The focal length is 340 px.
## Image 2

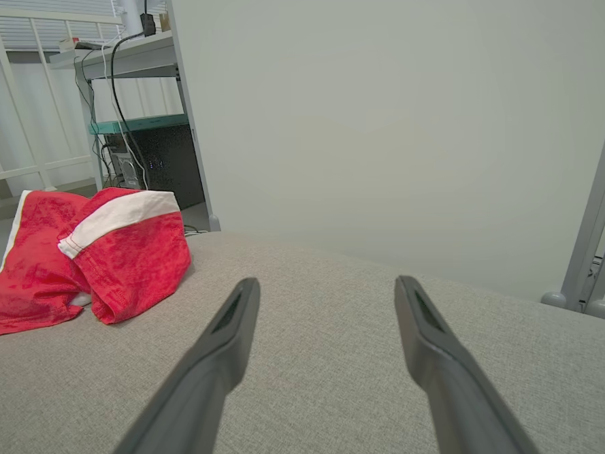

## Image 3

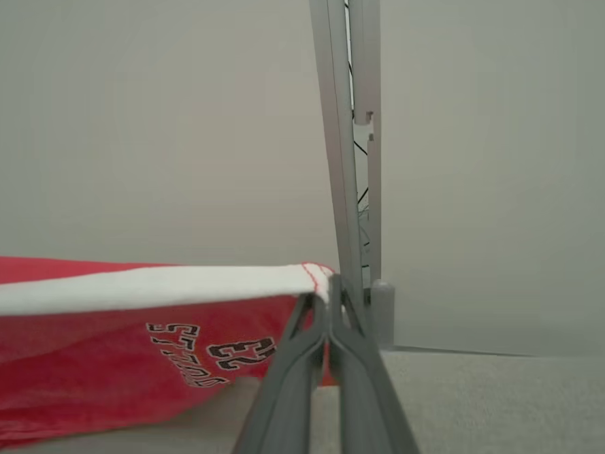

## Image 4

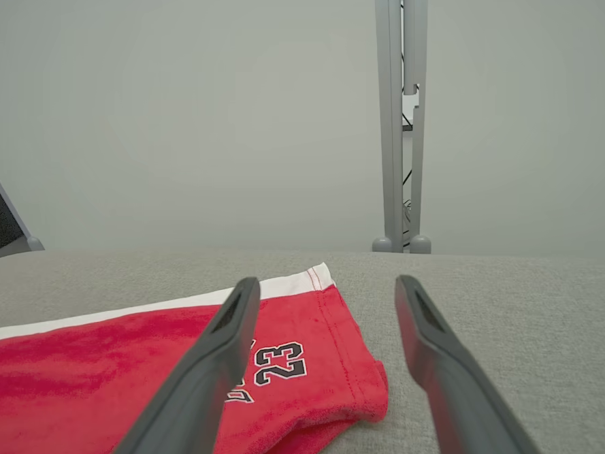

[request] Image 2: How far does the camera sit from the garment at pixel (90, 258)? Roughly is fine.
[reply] About 38 centimeters
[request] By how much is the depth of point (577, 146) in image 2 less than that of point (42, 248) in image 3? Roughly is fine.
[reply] 21 centimeters
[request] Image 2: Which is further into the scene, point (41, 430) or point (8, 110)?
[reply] Point (8, 110)
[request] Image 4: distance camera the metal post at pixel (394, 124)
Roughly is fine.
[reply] About 56 centimeters
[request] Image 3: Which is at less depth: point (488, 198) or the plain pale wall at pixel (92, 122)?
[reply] Point (488, 198)
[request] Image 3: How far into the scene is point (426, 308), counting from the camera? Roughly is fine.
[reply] About 52 centimeters
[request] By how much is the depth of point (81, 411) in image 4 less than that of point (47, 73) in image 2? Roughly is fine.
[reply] 210 centimeters
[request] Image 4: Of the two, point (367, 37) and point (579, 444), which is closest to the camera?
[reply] Point (579, 444)
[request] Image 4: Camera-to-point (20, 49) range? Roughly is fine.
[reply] About 70 centimeters
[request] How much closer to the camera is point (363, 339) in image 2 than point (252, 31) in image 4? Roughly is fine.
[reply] 27 centimeters
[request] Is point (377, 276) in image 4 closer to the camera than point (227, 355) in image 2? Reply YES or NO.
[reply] NO
